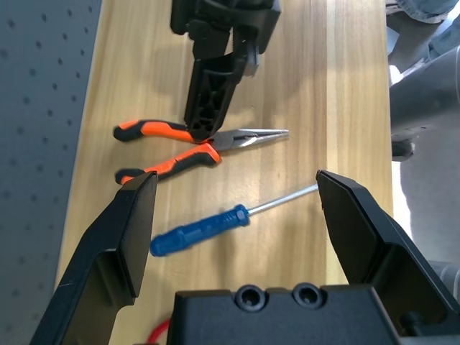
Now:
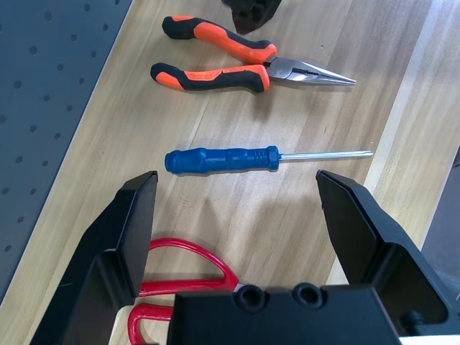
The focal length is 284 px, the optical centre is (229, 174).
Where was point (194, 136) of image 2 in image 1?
[169, 217]
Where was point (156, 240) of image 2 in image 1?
[163, 325]
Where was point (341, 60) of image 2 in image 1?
[272, 114]
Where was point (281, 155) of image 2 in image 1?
[248, 210]
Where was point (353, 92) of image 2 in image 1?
[290, 137]
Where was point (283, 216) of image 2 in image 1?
[269, 264]
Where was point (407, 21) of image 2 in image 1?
[312, 67]
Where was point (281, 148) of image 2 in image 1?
[246, 204]
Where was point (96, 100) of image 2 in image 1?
[74, 211]
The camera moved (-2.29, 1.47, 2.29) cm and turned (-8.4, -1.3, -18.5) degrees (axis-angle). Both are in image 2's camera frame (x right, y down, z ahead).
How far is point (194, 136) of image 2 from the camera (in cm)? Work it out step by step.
In image 1: (169, 217)
Lens distortion: small
With the camera's turn undone = (169, 217) rotated by (8.4, 1.3, 18.5) degrees = (172, 156)
Disparity in x = 172 − 194 = -22 px
Pixels from centre = 172 − 229 = -57 px
Depth = (focal length × move right − pixels from centre × move ahead) / disparity = (284 × (-2.29) − (-57) × 2.29) / (-22) = (-650.36 − (-130.53)) / (-22) = -519.83 / (-22) = 23.6 cm
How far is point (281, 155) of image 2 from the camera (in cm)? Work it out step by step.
In image 1: (248, 210)
Lens distortion: small
With the camera's turn undone = (248, 210) rotated by (8.4, 1.3, 18.5) degrees = (249, 174)
Disparity in x = 249 − 281 = -32 px
Pixels from centre = 249 − 229 = 20 px
Depth = (focal length × move right − pixels from centre × move ahead) / disparity = (284 × (-2.29) − 20 × 2.29) / (-32) = (-650.36 − 45.8) / (-32) = -696.16 / (-32) = 21.8 cm
